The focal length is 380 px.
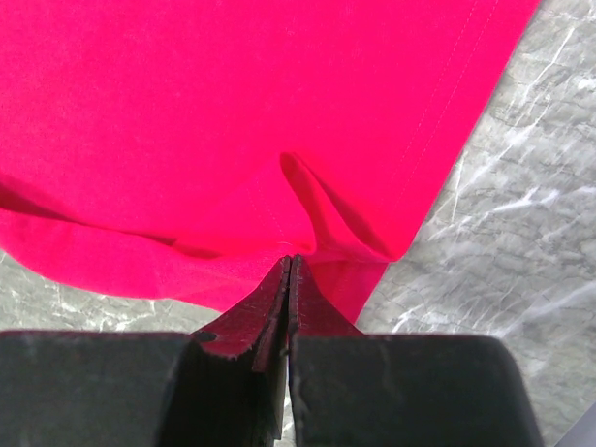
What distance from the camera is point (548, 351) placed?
0.617 ft

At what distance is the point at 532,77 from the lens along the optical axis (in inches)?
5.94

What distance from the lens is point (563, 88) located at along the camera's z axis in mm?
150

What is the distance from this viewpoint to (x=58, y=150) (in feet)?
0.683

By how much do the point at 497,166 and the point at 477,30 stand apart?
5.7 centimetres

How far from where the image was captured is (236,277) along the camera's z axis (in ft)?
0.680

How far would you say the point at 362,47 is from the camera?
159 mm

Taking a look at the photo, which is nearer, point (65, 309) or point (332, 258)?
point (332, 258)

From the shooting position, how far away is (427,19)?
15.0cm

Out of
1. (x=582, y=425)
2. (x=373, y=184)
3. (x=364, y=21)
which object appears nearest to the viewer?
(x=364, y=21)

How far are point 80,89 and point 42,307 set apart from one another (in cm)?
15.2

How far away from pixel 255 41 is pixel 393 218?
10.2 centimetres

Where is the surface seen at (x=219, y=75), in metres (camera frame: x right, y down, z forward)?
(-0.036, -0.069, 0.176)

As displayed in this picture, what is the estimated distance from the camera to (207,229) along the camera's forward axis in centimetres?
20.6

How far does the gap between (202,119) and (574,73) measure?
16.1 cm

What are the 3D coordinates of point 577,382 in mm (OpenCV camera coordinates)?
(143, 81, 191)

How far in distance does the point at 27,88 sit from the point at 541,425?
1.074 ft

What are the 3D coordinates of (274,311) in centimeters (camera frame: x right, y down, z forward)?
(-0.6, 2.1, 9.2)

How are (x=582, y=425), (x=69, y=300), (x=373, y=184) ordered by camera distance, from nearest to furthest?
1. (x=373, y=184)
2. (x=582, y=425)
3. (x=69, y=300)

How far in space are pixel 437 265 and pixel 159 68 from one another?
0.538ft

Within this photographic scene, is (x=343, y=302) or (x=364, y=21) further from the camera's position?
(x=343, y=302)

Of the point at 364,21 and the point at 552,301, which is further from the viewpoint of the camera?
the point at 552,301

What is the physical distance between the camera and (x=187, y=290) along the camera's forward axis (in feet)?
0.717
